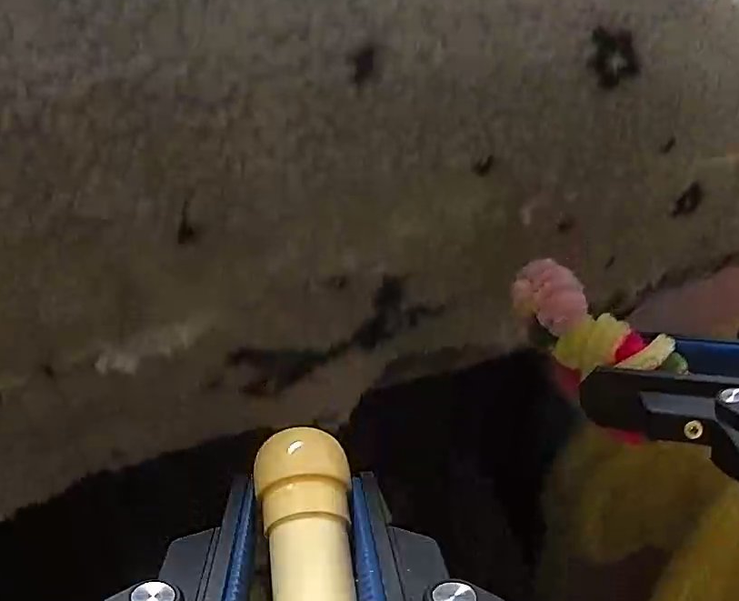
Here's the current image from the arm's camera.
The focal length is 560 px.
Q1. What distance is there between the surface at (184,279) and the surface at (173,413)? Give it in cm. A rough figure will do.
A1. About 8 cm.

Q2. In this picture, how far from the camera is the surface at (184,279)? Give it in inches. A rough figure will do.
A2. About 6 in.

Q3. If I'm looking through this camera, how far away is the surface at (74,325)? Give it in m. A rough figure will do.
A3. About 0.15 m.

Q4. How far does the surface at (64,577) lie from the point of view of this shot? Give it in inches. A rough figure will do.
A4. About 13 in.

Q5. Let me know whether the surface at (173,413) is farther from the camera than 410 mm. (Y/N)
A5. N.

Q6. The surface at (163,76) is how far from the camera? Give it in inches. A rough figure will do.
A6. About 5 in.

